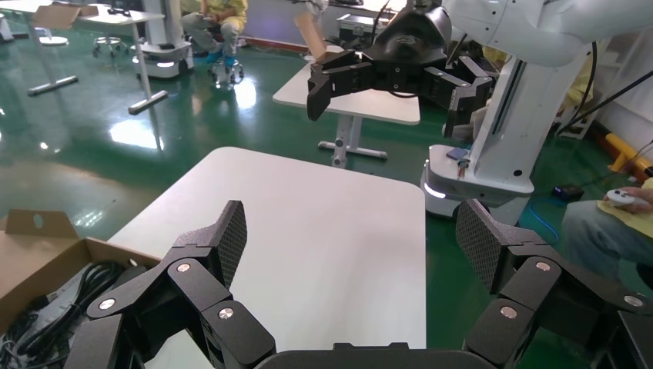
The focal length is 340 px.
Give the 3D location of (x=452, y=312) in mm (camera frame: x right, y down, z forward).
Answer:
(562, 558, 1499)

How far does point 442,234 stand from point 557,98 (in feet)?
2.920

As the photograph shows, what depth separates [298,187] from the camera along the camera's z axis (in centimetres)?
85.1

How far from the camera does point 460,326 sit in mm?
1443

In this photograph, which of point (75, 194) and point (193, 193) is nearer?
point (193, 193)

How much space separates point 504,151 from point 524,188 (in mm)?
224

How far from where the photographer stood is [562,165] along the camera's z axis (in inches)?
111.35

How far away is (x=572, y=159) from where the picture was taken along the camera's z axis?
2958 mm

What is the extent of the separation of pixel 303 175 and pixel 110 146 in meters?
2.107

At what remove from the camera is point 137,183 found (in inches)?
79.80

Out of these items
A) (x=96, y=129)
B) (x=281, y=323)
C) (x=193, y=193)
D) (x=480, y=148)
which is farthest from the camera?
(x=96, y=129)

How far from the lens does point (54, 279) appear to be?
0.520m

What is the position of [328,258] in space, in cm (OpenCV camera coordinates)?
(0.2, 13.6, 65.0)

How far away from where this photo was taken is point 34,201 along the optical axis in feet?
5.977

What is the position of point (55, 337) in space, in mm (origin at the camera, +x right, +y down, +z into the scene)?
(-370, 202, 452)

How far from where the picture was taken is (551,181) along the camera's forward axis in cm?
259.5

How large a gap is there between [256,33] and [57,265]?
4.812 metres

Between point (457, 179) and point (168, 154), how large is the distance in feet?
6.203

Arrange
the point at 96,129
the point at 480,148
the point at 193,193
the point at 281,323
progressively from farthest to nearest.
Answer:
the point at 96,129 > the point at 480,148 > the point at 193,193 > the point at 281,323

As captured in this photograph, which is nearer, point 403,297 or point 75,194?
point 403,297

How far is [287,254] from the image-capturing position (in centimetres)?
65.2

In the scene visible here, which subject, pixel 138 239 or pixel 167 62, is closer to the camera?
pixel 138 239

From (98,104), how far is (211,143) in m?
1.339
